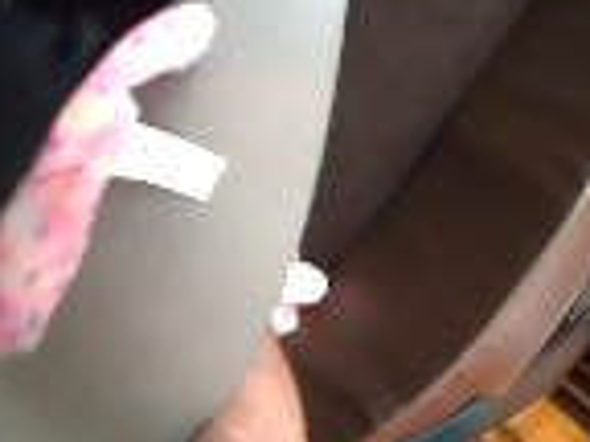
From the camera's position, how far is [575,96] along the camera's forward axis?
16.55 inches

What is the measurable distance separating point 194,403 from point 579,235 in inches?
25.67

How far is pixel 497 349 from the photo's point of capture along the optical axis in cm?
53.1

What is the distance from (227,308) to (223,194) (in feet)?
0.25

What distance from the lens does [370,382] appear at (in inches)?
24.10

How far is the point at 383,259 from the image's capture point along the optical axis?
0.74 m

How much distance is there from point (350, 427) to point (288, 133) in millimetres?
646

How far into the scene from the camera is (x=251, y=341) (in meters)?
0.21

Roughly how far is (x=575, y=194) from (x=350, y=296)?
22.29 inches

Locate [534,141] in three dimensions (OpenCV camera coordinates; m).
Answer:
(0.478, -0.153, 0.485)

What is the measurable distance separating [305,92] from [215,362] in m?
0.19

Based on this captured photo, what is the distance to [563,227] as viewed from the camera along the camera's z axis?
0.40 meters

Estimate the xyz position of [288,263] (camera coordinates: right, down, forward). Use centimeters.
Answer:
(-0.4, 2.6, 18.9)

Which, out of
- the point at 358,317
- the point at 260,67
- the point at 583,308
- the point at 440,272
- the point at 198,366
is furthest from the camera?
the point at 583,308

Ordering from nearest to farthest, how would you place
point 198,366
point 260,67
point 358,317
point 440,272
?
point 260,67 → point 198,366 → point 440,272 → point 358,317

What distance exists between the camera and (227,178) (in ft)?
0.49

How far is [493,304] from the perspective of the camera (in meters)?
0.47

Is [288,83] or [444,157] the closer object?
[288,83]

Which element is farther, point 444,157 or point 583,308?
point 583,308

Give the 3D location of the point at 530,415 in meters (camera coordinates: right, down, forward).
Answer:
(4.477, 4.409, 4.702)

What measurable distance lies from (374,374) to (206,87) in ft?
2.13

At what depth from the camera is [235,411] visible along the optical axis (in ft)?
0.84

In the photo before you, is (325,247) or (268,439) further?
(325,247)
